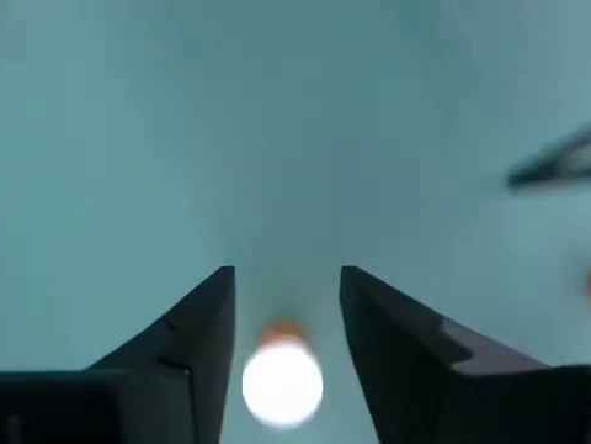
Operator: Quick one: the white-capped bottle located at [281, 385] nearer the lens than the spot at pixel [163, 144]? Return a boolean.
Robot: true
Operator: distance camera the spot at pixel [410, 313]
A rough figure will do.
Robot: roughly 8 cm
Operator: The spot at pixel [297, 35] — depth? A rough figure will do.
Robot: roughly 29 cm
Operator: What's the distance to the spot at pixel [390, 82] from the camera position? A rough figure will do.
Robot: roughly 29 cm
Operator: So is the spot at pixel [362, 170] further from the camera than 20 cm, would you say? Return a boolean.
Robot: true
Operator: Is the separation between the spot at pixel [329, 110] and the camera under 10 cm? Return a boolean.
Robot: false
